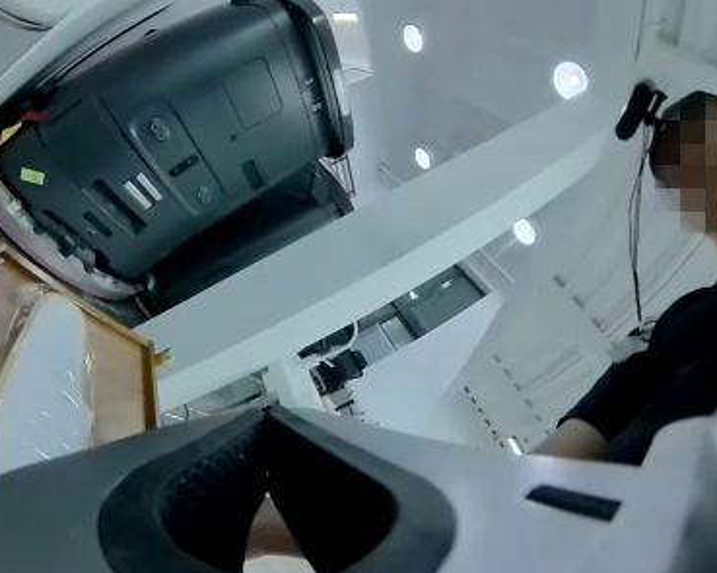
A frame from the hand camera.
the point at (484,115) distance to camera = 381.6 cm
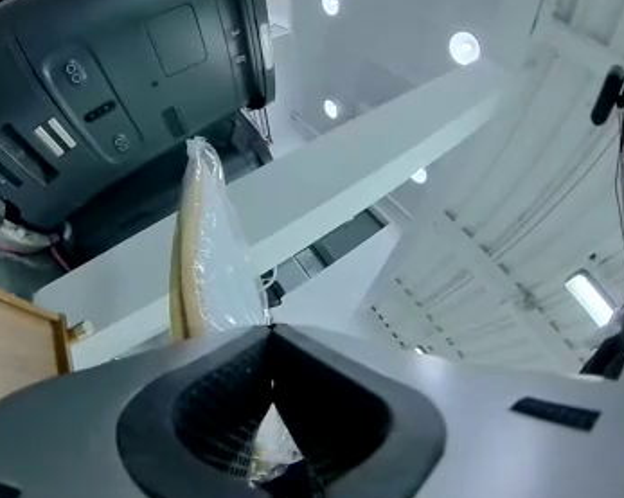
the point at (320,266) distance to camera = 588.5 cm
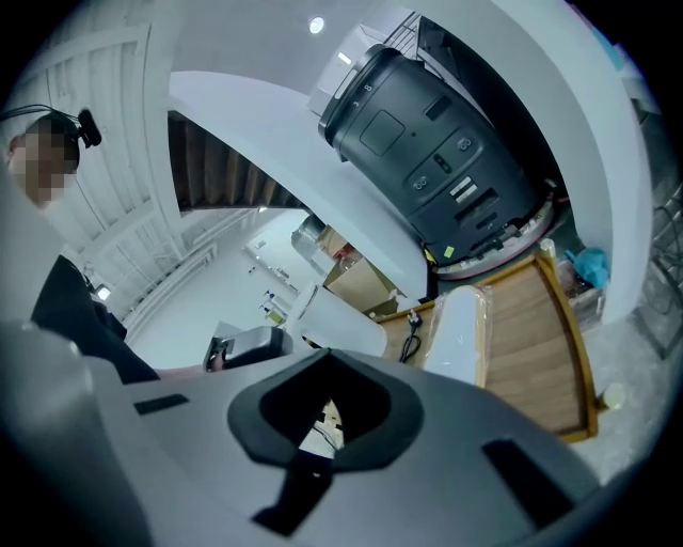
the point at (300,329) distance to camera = 34.8 cm
